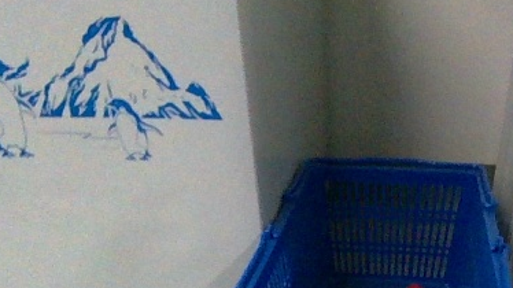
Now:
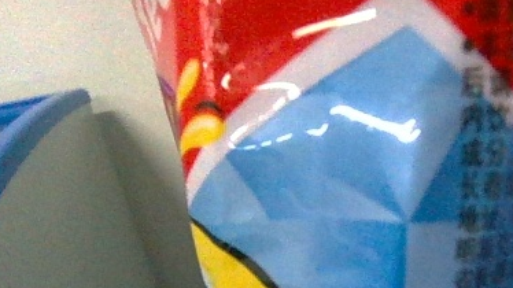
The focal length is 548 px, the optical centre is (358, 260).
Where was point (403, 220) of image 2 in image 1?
out of view
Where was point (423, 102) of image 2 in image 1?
out of view
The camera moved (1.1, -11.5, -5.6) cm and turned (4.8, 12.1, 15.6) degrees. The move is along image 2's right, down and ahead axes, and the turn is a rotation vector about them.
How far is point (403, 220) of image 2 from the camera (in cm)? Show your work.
Match in image 1: out of view, so can't triangulate
Depth by eye ≈ 6.0 cm
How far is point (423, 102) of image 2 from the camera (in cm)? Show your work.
Match in image 1: out of view, so can't triangulate
Depth by eye ≈ 5.8 cm
